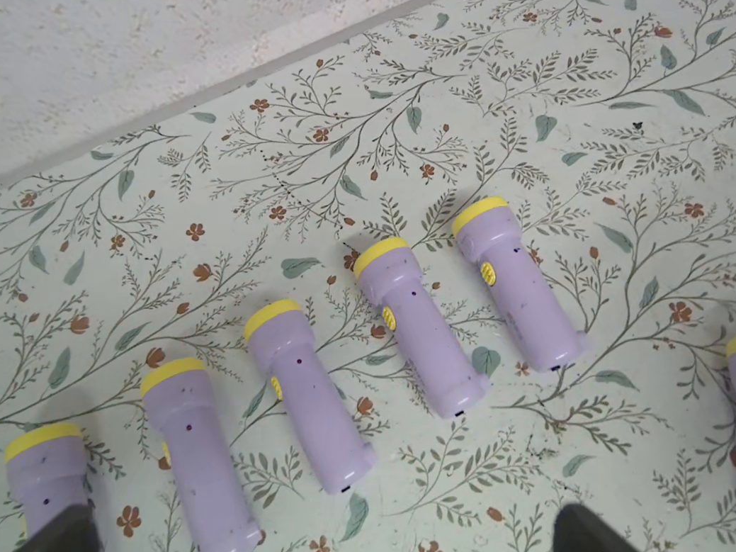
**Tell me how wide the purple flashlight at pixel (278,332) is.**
approximately 35 mm

